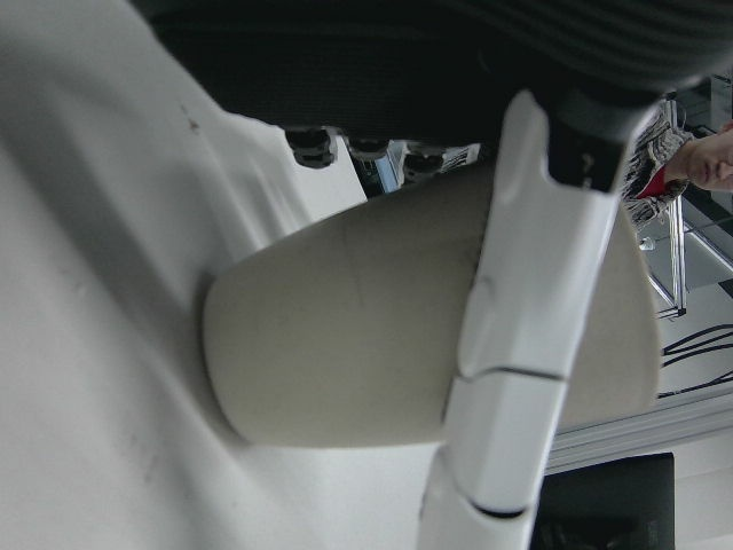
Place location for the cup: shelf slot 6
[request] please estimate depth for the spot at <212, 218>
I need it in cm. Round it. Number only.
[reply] 18
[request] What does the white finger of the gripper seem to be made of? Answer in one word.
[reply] Plastic
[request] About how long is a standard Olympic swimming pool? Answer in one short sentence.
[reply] An Olympic swimming pool is 50 metres long.
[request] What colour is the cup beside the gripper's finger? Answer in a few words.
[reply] Cream or beige
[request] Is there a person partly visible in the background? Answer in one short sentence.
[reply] Yes, a person can be partly seen in the background.
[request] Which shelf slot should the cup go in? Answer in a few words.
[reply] Shelf slot 6
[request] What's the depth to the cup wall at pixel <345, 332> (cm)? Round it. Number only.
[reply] 11
